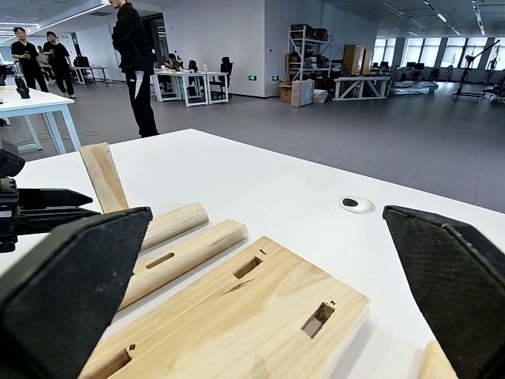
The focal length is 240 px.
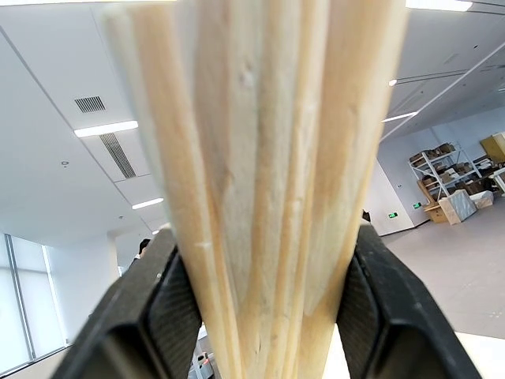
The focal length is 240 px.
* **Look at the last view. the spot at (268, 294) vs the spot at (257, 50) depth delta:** 0.9 in
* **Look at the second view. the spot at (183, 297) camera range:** 2.6 in
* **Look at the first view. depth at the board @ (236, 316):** 7.9 in
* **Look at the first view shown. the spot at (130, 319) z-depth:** 9.0 in
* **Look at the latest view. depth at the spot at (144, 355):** 2.2 in
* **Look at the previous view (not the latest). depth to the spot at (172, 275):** 10.4 in
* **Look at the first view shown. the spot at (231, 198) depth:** 17.3 in
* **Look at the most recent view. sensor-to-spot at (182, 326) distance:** 2.6 in
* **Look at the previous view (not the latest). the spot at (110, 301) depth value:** 2.8 in
